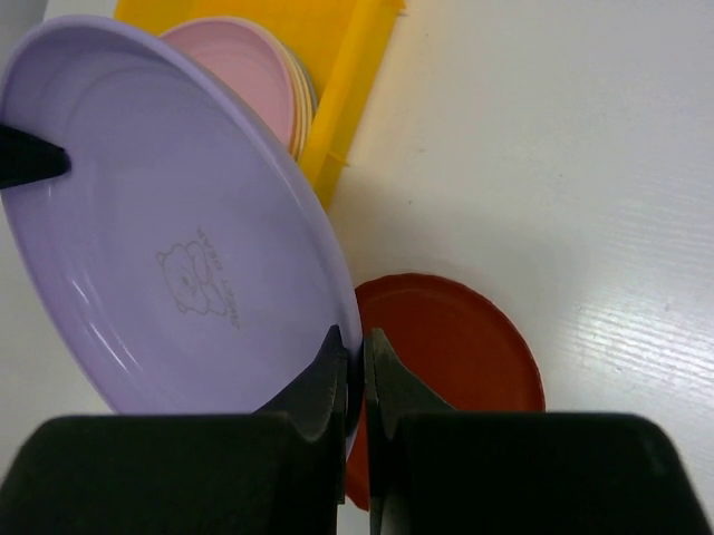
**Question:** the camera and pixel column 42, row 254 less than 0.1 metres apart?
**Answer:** nope

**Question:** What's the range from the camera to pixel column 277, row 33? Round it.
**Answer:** ~0.38 metres

